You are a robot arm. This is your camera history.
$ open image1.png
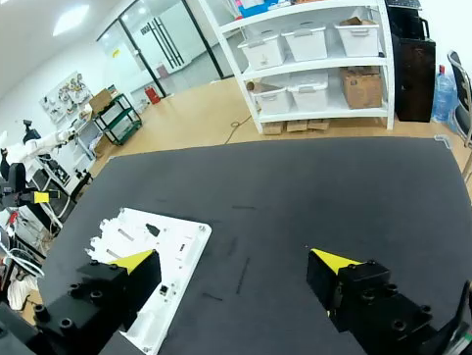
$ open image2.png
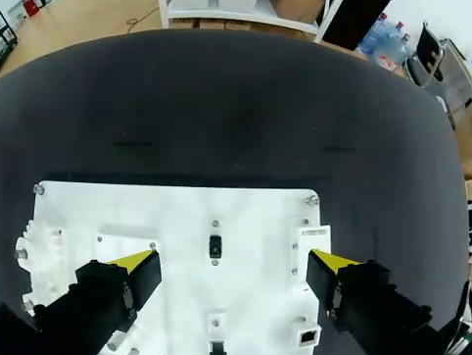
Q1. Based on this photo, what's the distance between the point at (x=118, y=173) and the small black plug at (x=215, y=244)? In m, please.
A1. About 0.11m

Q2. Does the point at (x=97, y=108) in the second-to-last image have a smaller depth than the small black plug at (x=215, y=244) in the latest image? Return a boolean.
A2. False

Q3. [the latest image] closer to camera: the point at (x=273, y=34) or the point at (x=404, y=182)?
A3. The point at (x=404, y=182)

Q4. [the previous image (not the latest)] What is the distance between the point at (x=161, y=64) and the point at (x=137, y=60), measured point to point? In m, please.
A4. About 0.60m

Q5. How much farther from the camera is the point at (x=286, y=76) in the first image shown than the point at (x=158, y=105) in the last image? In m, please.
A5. 1.29m

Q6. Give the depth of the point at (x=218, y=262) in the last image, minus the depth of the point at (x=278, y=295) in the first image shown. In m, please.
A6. -0.08m

